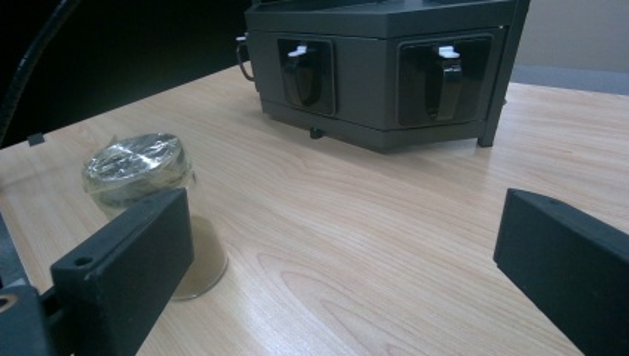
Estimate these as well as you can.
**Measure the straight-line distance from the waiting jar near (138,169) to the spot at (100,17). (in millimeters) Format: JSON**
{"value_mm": 663}

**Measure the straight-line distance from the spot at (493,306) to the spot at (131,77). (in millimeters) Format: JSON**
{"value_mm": 825}

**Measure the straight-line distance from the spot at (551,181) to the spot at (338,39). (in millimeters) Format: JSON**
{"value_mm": 270}

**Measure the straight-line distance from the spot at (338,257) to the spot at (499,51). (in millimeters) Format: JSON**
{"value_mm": 267}

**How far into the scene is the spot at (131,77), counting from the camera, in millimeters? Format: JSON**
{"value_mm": 746}

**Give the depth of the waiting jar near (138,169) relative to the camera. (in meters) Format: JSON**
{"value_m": 0.201}

